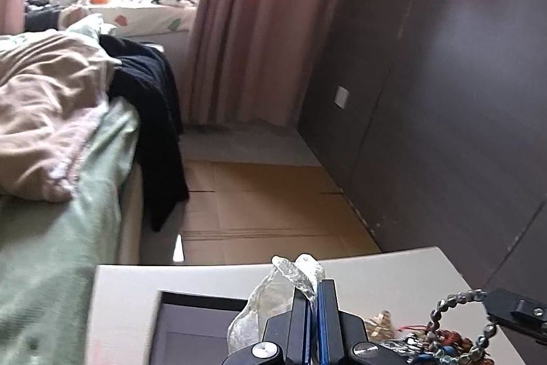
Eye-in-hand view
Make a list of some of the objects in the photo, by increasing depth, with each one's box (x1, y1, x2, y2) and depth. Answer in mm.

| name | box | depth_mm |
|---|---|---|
| black garment | [99, 35, 189, 231] | 646 |
| flattened cardboard box | [182, 162, 379, 265] | 1067 |

